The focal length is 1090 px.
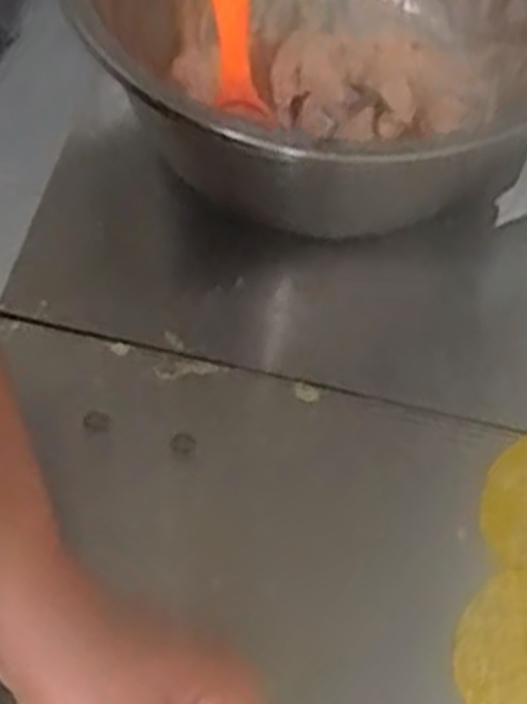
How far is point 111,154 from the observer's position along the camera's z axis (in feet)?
2.257

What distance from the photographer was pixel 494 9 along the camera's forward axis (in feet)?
2.319

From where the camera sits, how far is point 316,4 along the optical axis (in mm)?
748

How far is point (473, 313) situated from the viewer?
0.619 m

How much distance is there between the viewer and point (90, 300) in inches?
30.67

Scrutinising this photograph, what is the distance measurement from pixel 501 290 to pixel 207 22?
0.885 ft

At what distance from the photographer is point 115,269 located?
30.24 inches

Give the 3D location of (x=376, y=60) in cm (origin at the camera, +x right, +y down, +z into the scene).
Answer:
(6.7, -17.2, 65.7)

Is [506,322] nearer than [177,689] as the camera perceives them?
No

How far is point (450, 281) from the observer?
0.624 m

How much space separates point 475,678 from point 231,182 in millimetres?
297

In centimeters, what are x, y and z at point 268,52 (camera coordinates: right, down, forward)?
(0.3, -18.2, 67.7)

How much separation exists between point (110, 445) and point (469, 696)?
0.218m

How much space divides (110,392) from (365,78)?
237 mm

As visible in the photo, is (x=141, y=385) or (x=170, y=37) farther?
(x=170, y=37)

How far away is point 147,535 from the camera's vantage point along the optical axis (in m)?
0.532

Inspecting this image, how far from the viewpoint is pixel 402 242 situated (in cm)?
63.2

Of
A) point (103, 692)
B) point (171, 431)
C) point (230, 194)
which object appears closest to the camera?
point (103, 692)

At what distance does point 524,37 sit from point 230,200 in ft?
0.703

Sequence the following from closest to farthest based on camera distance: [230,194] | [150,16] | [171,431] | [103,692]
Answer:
[103,692] < [171,431] < [230,194] < [150,16]

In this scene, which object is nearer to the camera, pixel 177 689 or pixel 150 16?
pixel 177 689

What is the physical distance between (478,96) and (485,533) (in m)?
0.304

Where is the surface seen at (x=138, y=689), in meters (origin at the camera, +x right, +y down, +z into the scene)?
(-0.039, 0.104, 0.330)
